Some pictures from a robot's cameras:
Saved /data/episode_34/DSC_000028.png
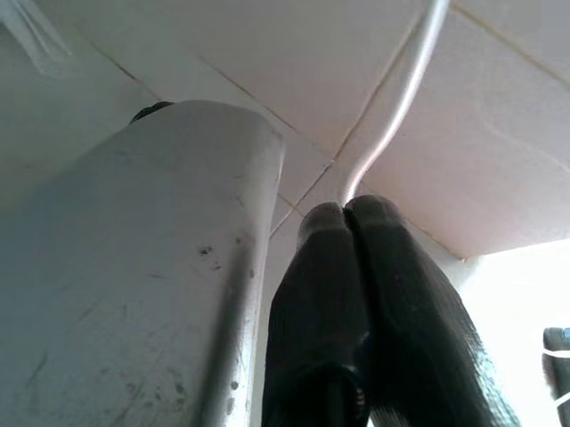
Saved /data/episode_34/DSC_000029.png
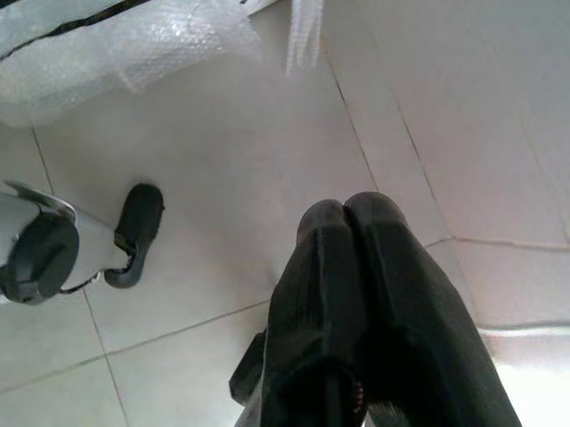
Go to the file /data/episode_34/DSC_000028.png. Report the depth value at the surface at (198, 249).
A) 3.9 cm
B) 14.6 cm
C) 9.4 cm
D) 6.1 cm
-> C
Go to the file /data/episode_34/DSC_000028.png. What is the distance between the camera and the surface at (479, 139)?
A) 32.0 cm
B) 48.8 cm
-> A
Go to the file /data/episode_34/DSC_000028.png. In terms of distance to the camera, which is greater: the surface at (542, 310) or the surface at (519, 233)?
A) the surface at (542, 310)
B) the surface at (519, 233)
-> A
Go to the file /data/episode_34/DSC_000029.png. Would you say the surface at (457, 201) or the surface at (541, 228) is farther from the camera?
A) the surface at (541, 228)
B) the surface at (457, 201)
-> B
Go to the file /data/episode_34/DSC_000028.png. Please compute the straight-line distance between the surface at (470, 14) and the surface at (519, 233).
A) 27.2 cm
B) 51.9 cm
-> A
